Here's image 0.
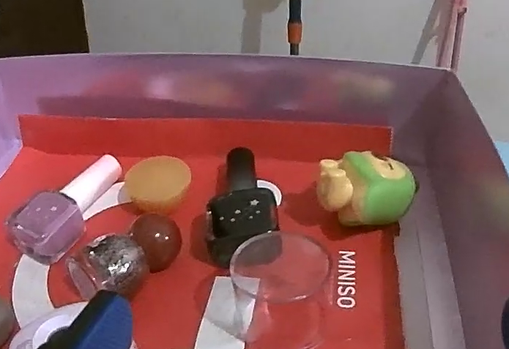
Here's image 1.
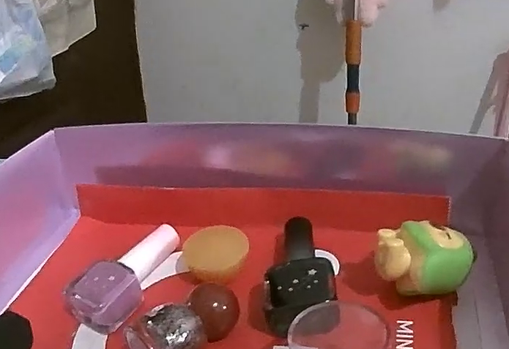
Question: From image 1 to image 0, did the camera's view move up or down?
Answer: down

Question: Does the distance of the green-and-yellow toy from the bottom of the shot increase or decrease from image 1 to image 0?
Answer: increase

